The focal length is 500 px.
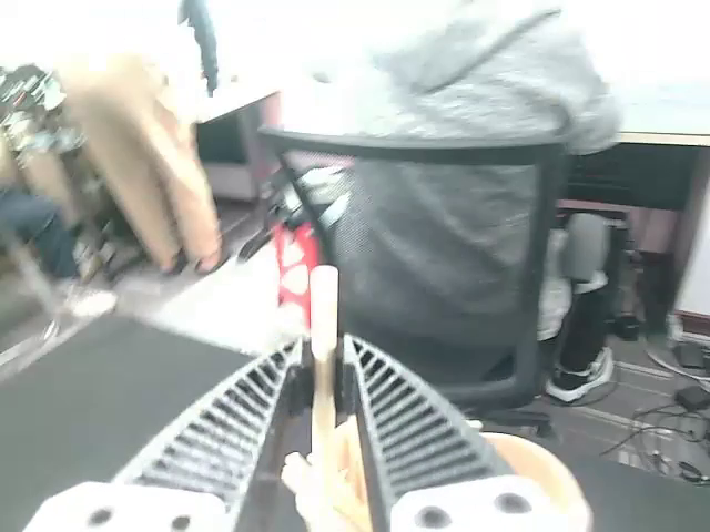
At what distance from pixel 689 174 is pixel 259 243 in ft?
5.605

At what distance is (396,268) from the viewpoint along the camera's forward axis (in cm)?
85.0

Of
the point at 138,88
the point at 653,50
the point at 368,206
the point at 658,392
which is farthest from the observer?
the point at 138,88

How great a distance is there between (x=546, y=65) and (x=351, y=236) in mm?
395

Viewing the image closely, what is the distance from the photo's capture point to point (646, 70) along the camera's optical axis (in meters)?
1.306

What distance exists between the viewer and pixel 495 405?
3.128ft

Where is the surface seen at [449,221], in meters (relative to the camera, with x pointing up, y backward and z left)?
(0.058, -0.766, -0.154)

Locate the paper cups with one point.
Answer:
(540, 464)

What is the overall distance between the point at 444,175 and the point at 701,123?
83.0cm

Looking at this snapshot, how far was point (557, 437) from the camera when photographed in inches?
55.63

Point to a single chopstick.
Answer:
(323,305)

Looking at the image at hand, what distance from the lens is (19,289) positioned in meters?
2.253

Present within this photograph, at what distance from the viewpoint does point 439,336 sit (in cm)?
90.7

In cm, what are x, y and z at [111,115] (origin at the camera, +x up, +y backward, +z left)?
(52.2, -183.9, 86.3)

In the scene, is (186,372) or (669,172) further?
(669,172)

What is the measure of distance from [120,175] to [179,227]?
32.5 centimetres

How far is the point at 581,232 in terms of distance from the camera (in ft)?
3.089

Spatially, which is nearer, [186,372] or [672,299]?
[186,372]

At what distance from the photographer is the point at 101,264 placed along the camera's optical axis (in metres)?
2.304
